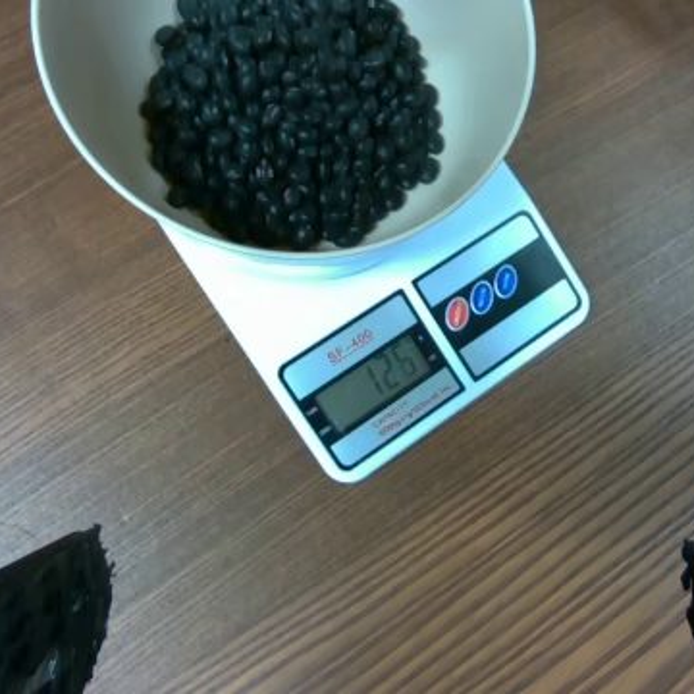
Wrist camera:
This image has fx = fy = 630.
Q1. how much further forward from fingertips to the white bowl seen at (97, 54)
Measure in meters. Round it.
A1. around 0.18 m

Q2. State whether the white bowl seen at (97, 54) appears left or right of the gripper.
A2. left

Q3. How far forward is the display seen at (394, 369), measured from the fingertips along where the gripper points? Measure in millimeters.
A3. around 183 mm

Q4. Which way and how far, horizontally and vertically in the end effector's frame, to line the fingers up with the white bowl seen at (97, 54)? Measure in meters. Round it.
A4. left 0.12 m, up 0.07 m

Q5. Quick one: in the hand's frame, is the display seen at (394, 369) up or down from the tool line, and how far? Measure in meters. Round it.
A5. down 0.06 m

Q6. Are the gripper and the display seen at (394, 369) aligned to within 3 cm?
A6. no

